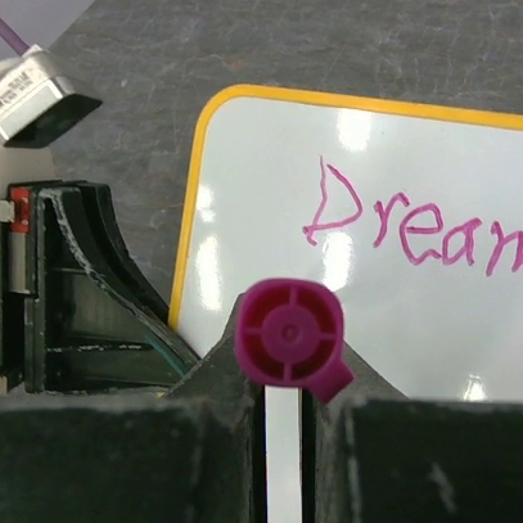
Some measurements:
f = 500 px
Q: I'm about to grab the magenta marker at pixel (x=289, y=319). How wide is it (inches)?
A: 0.6 inches
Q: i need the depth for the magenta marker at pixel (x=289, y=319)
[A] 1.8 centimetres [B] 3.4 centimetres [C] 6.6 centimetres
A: C
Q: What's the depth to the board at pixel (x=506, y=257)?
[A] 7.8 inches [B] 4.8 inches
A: A
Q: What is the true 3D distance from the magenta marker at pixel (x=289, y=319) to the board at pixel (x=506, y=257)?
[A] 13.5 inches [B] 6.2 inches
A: B
